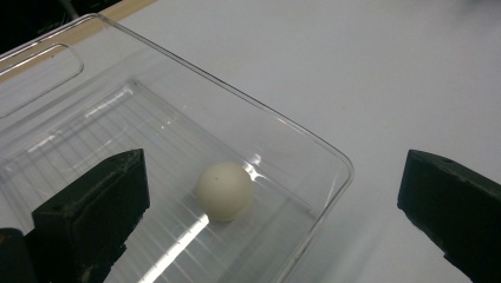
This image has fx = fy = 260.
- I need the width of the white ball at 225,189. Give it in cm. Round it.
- 4 centimeters
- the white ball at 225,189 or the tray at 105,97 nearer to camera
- the white ball
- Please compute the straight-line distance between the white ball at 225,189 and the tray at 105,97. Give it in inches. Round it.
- 8 inches
